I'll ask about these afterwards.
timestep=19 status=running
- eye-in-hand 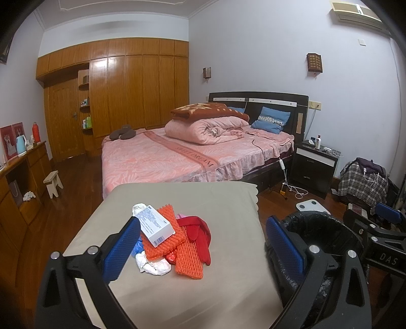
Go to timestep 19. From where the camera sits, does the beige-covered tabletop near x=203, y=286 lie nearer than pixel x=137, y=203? yes
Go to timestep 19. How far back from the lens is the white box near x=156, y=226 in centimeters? 28.5
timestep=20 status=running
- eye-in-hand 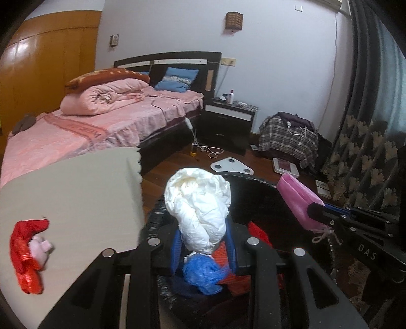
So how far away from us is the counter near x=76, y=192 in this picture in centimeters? 25.8
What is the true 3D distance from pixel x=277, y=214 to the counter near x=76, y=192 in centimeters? 46.6
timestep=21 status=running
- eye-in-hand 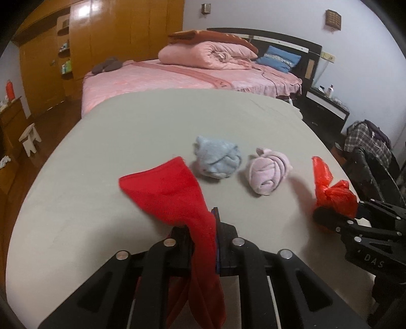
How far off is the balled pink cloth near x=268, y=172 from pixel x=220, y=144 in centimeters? 5.7
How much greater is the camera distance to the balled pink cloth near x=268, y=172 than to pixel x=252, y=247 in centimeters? 7.6
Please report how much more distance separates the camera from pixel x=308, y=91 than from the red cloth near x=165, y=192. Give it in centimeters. 94.7
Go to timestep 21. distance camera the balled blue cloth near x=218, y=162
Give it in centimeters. 14.7
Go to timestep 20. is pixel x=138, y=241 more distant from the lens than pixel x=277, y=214 no
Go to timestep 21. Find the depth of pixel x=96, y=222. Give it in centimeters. 12.2
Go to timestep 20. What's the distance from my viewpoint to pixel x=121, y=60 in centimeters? 180.6
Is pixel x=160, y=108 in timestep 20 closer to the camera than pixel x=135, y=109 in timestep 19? yes
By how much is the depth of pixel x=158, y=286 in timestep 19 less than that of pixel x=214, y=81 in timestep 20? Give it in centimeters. 126.5
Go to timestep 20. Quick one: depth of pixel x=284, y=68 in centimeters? 118.0
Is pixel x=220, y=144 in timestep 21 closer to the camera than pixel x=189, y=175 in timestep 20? no
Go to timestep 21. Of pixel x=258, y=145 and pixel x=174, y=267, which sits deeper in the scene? pixel x=258, y=145
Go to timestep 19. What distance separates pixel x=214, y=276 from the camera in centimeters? 27.7
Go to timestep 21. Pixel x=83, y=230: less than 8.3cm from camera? no
